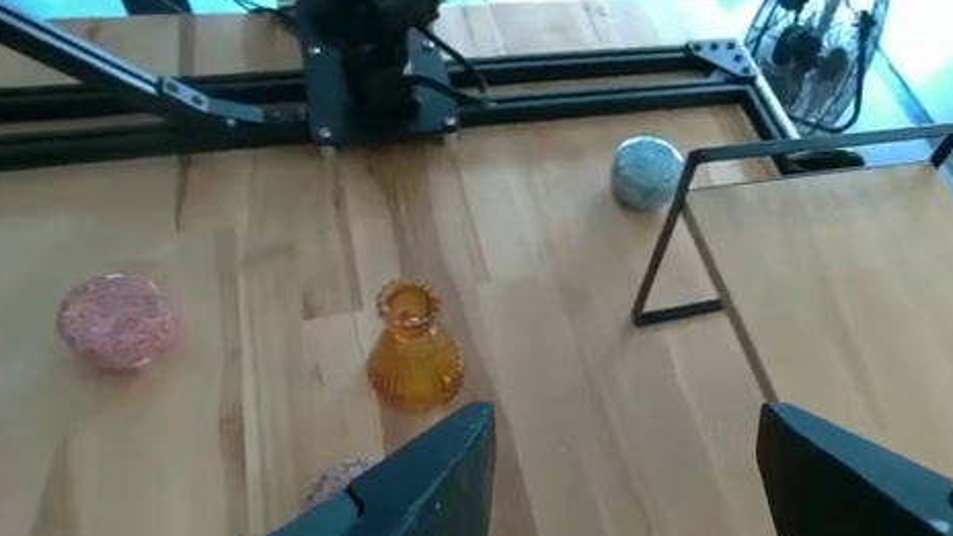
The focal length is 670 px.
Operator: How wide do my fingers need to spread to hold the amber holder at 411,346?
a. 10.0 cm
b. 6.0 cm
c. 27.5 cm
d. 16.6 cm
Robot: b
